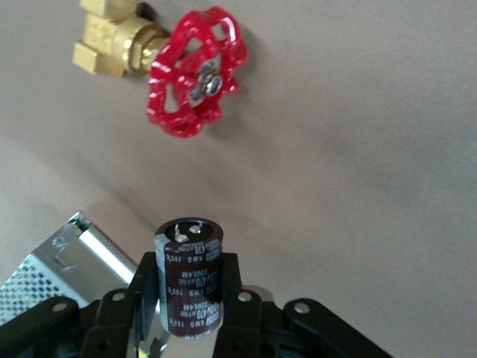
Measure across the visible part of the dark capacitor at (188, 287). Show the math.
Actual size ≈ 5.3 cm
Edge pixels: (188, 217), (188, 339)
Size in the image = 339 − 217 = 122 px
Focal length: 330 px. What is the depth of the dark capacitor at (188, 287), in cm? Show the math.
Distance = focal length × actual size ÷ size in the image = 330 × 5.3 ÷ 122 = 14.3 cm
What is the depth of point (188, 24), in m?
0.11
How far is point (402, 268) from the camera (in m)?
0.17
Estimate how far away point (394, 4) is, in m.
0.12
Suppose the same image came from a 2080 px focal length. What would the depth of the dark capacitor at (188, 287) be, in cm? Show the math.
Distance = focal length × actual size ÷ size in the image = 2080 × 5.3 ÷ 122 = 90.4 cm
